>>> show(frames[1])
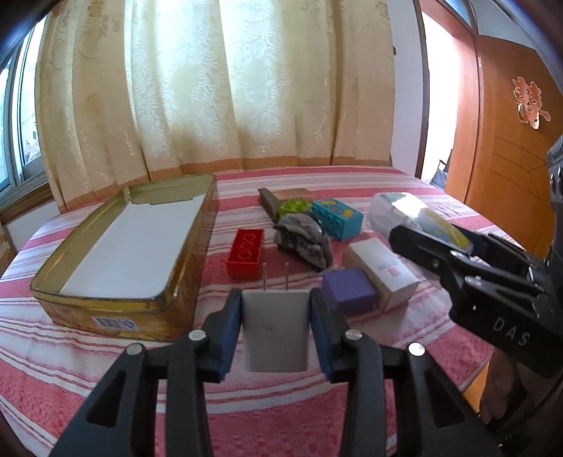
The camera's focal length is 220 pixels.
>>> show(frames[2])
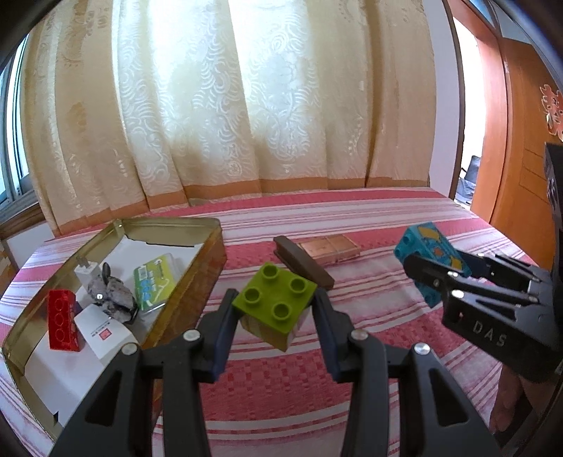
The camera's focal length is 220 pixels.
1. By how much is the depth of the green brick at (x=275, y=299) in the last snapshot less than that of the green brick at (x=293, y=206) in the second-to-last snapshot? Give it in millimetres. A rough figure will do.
166 mm
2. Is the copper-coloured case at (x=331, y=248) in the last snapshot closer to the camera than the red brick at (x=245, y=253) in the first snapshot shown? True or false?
false
